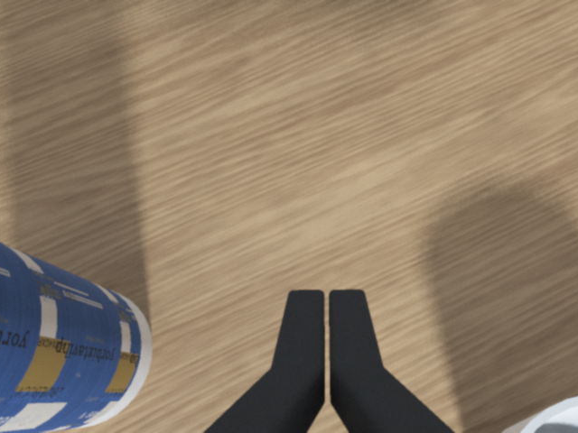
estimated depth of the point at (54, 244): 289 millimetres
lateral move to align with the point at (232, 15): Left by 58 millimetres
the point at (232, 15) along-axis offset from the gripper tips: 256 millimetres
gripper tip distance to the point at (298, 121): 200 millimetres
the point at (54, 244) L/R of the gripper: Left
